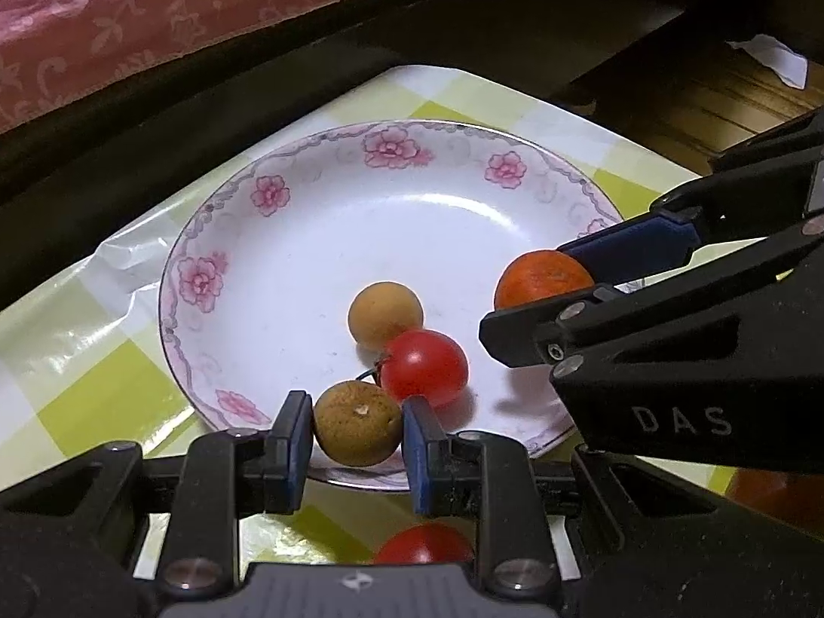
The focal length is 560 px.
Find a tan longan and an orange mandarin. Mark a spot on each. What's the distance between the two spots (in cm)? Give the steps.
Tan longan: pixel (385, 315), depth ≈ 19.3 cm
Orange mandarin: pixel (540, 279), depth ≈ 16.0 cm
Difference in the image plane ≈ 4.6 cm
Depth difference = 19.3 − 16.0 = 3.3 cm
Distance = √(difference in the image plane² + depth difference²) = √(4.6² + 3.3²) = 5.7 cm
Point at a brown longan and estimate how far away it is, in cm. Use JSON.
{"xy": [357, 423], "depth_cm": 13.7}
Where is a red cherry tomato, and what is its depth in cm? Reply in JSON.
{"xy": [424, 367], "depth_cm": 17.3}
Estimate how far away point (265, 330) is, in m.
0.216
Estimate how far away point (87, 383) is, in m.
0.212
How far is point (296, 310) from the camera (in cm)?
22.2
